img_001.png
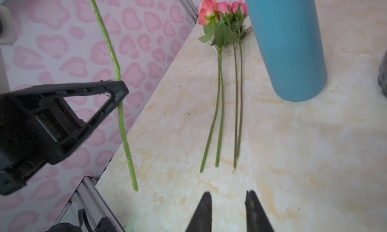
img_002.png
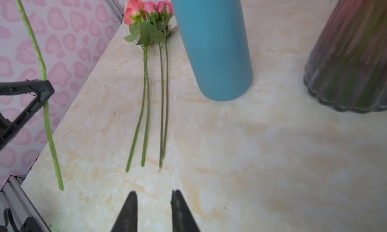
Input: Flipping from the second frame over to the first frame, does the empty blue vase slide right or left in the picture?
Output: right
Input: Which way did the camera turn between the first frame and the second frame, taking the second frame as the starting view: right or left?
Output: left
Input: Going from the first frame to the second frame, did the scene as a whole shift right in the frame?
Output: no
